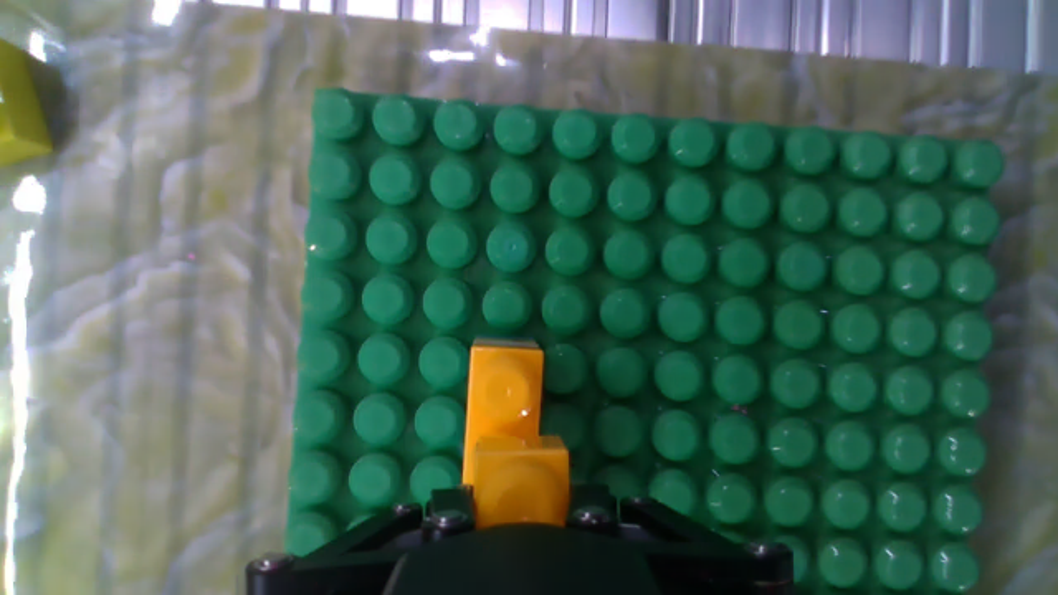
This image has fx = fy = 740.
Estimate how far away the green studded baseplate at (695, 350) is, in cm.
40.6
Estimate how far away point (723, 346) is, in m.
0.41
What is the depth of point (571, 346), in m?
0.40
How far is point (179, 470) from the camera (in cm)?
44.0
